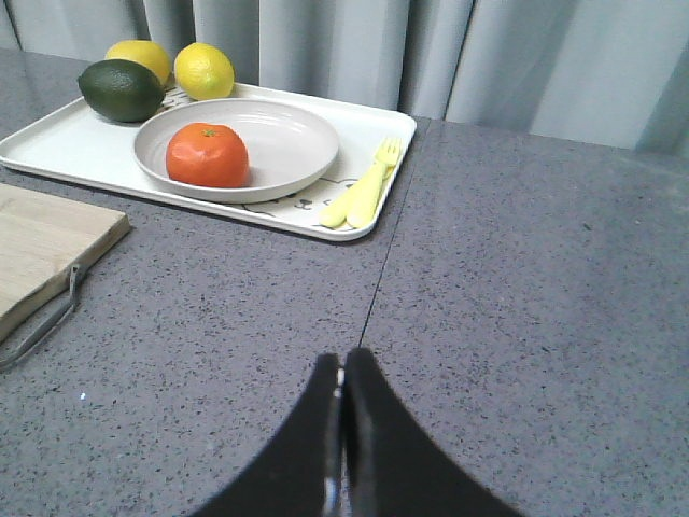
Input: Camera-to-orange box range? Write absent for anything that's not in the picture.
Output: absent
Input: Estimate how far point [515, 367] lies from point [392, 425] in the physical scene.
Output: around 291 millimetres
